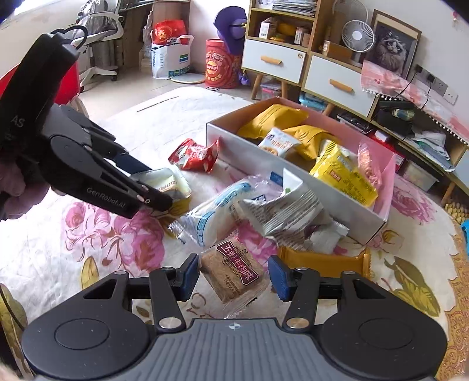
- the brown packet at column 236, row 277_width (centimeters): 3
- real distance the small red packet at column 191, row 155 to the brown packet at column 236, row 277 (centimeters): 19
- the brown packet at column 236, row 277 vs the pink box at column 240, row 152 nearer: brown packet
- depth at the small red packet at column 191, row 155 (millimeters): 273
